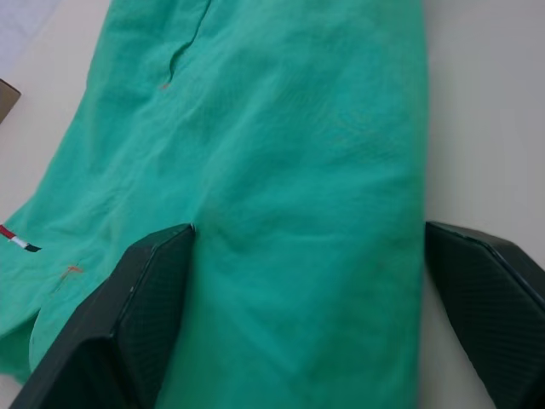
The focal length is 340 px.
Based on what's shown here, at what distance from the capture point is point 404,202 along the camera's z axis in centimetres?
7.8

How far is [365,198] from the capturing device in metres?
0.077

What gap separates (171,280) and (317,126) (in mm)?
54

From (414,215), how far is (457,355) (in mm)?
35

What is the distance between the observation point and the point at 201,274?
0.090 metres

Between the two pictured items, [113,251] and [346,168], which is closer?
[346,168]

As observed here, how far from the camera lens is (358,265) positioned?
7.4 cm

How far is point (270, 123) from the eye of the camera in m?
0.093

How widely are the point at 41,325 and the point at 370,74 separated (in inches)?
5.13

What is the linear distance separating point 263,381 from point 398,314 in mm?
33

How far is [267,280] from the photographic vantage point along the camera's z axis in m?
0.081

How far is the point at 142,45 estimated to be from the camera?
0.561 ft

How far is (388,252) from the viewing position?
0.076 m

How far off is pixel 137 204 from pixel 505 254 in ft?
0.348

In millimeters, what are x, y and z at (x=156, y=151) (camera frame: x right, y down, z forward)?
(-43, -19, 124)

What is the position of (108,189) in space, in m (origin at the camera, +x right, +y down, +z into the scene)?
(-0.069, -0.006, 0.140)

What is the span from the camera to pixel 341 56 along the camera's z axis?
3.63 inches

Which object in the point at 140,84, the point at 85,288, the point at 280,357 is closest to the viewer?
the point at 280,357

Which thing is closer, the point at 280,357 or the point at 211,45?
the point at 280,357

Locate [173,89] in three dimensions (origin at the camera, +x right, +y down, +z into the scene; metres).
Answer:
(-0.044, -0.050, 0.149)

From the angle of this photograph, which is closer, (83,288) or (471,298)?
(471,298)

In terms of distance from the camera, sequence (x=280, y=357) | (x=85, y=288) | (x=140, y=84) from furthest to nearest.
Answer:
(x=140, y=84)
(x=85, y=288)
(x=280, y=357)
